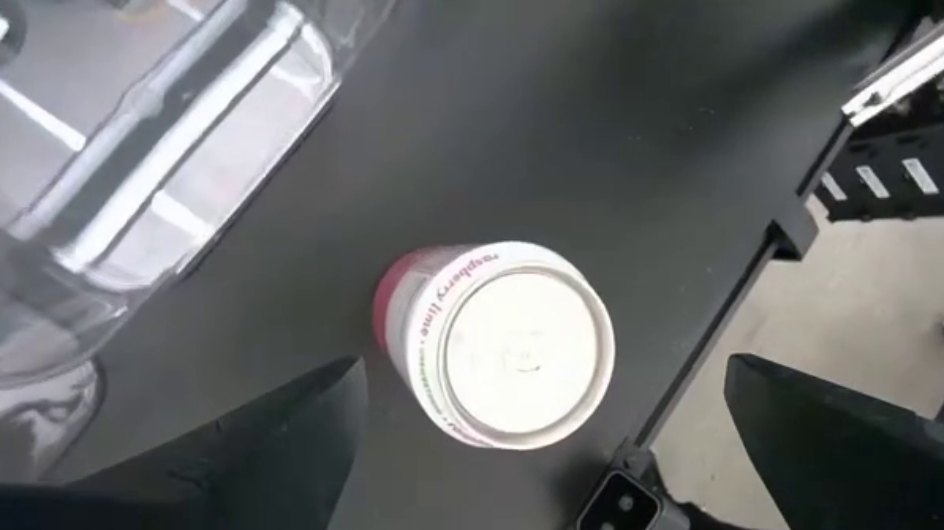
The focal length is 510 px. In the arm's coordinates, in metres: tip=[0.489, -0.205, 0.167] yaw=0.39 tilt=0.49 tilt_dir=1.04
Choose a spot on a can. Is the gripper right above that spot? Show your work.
Can: pixel (490, 317)
Going straight down, the gripper lands at: (484, 353)
Gap right in the image ≈ 0.002 m
Gap up in the image ≈ 0.010 m
Image right, in the arm's axes = (cos(yaw), sin(yaw)) = (cos(0.39), sin(0.39)) = (0.925, 0.380)
Image up, in the arm's axes = (-sin(yaw), cos(yaw)) = (-0.380, 0.925)
Move = gap right * image right + gap up * image up = 0.002 * (0.925, 0.380) + 0.010 * (-0.380, 0.925) = (-0.002, 0.010) m
Target = tip + move = (0.489, -0.205) + (-0.002, 0.010) = (0.487, -0.195) m
Distance to move = sqrt((-0.002)^2 + 0.010^2) = 0.010 m
Lined up (within 0.02 m)? 0.010 < 0.02, so yes
